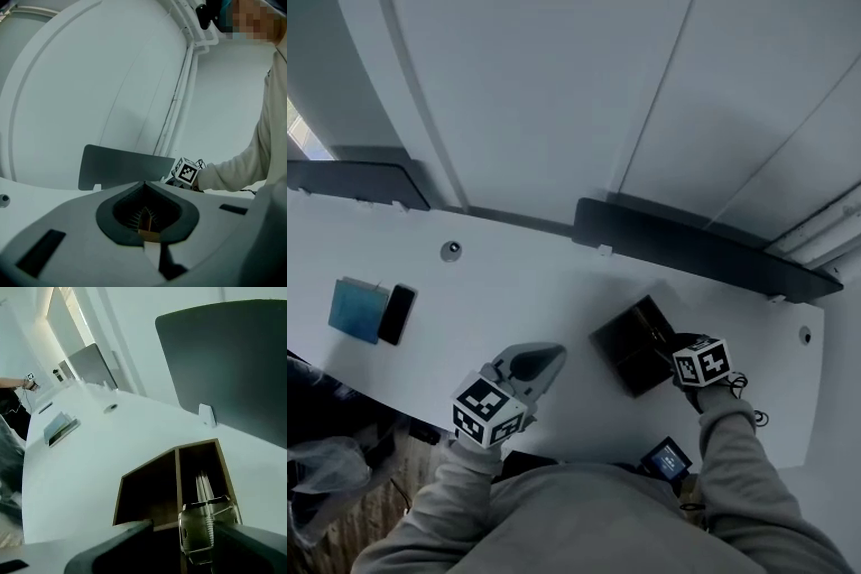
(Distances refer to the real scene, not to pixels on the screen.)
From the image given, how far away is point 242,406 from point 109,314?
0.627m

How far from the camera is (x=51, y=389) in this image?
2295 mm

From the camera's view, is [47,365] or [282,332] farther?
[47,365]

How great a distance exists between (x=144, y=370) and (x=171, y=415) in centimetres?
31.9

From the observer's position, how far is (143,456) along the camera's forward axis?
1.208ft

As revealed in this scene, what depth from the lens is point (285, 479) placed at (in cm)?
17.7

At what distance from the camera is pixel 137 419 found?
0.507 meters

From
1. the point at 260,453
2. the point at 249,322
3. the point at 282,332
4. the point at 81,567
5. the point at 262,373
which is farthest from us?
the point at 260,453

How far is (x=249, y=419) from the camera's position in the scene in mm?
249

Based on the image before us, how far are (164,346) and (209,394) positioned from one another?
0.147m

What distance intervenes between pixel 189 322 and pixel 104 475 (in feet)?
1.241

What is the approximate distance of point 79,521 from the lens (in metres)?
0.305

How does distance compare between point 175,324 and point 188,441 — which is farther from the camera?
point 188,441

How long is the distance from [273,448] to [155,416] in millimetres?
339

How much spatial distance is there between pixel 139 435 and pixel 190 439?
154mm

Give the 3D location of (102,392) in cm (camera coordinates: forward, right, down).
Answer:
(89.4, -24.2, -22.2)

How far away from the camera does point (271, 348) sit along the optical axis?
146 mm

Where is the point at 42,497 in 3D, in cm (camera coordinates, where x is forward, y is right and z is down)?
(42.5, -32.8, 19.8)

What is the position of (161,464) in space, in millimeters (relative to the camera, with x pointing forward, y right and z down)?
(213, 25, 49)

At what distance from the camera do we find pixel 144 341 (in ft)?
1.760

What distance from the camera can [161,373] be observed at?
0.580 meters

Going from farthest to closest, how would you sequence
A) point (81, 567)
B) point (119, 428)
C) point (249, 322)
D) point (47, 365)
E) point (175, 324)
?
point (47, 365) > point (119, 428) > point (175, 324) > point (249, 322) > point (81, 567)
